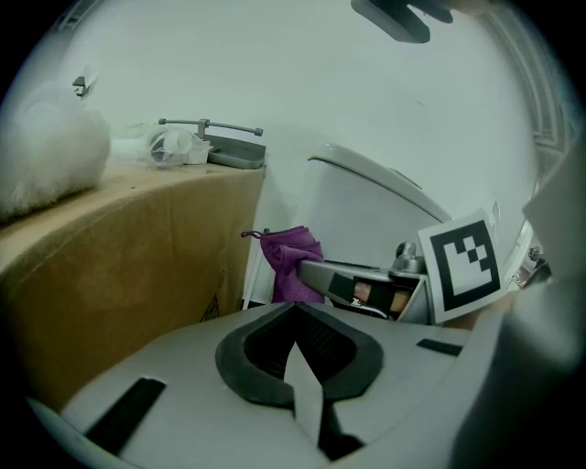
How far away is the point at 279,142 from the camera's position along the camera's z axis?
1.086 ft

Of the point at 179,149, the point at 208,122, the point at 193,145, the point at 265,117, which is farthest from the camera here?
the point at 265,117

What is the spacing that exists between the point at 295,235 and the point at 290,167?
26.9cm

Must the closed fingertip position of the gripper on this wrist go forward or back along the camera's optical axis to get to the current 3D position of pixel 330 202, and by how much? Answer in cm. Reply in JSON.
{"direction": "forward", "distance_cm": 8.1}

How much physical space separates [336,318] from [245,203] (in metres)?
0.257

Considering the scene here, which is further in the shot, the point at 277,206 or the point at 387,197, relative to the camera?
the point at 277,206

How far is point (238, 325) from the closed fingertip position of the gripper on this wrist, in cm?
5.8

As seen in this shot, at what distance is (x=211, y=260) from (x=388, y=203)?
0.273 metres

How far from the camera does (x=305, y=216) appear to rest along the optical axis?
205 millimetres

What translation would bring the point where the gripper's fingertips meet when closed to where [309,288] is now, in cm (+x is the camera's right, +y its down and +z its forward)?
(1.1, 1.1, 4.7)

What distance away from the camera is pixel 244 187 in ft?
0.735

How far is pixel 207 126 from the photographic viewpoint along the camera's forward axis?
23.7 centimetres

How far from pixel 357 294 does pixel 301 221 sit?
133 mm

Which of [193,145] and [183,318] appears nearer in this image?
[183,318]

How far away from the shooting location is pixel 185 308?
0.118 meters

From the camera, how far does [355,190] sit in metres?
0.180

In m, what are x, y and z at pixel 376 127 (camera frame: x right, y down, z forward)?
(0.235, -0.301, 0.300)

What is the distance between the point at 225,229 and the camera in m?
0.200

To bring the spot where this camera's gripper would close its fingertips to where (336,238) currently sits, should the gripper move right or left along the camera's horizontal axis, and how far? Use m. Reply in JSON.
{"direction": "right", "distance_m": 0.060}

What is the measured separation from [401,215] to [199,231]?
28.3 cm

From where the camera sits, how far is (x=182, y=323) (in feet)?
0.370

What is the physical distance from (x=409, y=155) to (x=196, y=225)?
557mm

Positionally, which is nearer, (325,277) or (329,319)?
(329,319)

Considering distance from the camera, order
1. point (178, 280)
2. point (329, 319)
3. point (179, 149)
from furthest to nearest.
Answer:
point (179, 149) > point (178, 280) > point (329, 319)

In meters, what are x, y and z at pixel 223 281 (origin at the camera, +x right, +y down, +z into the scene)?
(-0.137, 0.094, 0.246)

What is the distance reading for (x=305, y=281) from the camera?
15.0 cm

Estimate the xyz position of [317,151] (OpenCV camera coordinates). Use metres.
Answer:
(0.032, -0.112, 0.170)
